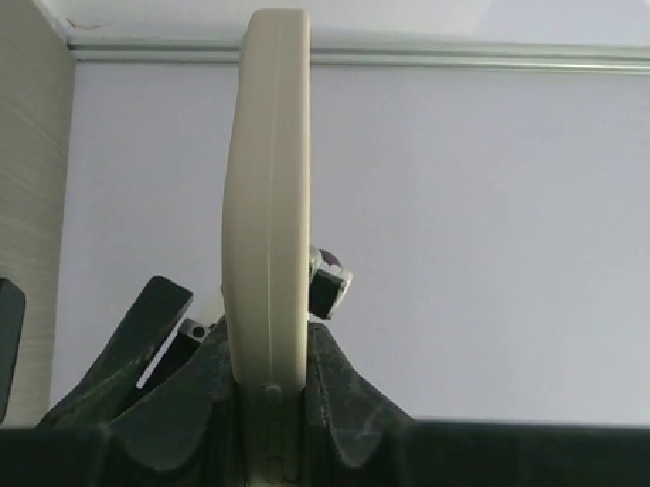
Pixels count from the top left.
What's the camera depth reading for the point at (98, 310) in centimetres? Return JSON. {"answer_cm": 84.9}
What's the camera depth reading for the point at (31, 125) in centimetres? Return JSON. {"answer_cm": 73.0}
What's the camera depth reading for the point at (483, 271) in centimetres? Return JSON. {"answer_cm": 90.3}
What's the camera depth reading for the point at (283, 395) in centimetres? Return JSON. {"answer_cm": 10.1}
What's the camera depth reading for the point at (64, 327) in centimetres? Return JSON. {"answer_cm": 83.9}
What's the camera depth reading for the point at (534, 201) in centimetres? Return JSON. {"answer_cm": 92.5}
